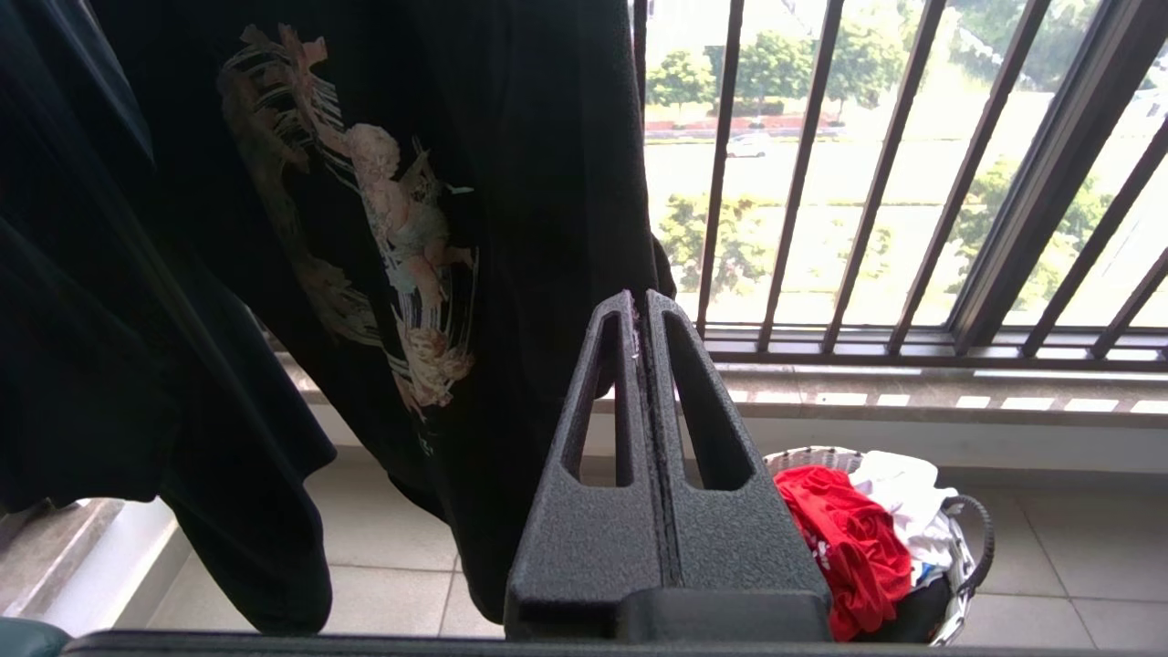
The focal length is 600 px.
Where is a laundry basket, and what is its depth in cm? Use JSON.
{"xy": [967, 573], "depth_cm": 80.6}
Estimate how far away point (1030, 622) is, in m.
1.070
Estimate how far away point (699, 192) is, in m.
0.980
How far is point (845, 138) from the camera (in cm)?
89.5
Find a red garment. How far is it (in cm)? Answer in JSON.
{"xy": [841, 521], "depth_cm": 80.5}
